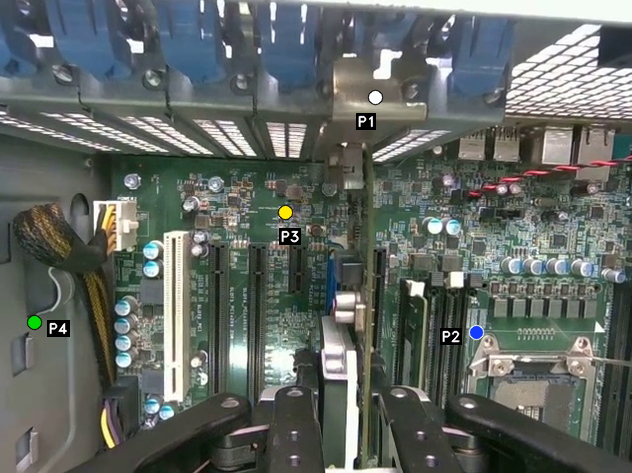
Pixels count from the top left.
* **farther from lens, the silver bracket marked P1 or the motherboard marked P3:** the motherboard
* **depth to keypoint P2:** 21.7 cm
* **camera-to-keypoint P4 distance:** 15.1 cm
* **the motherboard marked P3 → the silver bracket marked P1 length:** 11.6 cm
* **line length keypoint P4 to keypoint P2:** 21.2 cm
